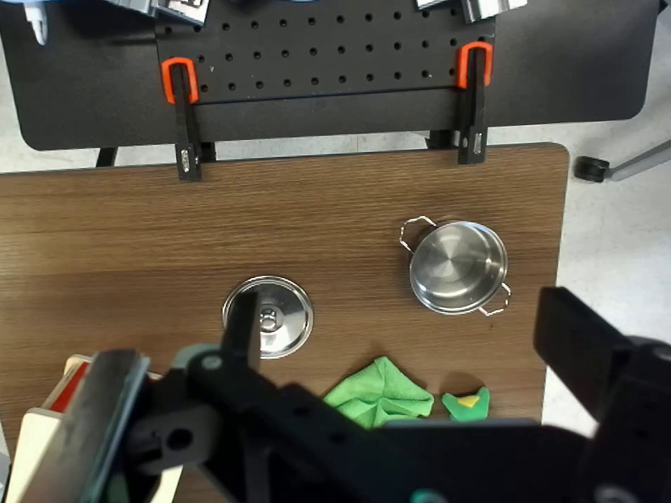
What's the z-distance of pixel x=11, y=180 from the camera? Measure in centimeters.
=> It's about 48.7 centimeters away.
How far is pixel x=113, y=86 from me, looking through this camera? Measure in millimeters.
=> Around 460 millimeters.
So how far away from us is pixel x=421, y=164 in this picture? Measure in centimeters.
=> Depth: 50.0 centimeters.
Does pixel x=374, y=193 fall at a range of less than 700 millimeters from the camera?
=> yes
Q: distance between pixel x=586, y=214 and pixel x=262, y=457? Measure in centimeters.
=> Just about 128.3 centimeters.
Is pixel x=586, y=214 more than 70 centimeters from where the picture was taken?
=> yes
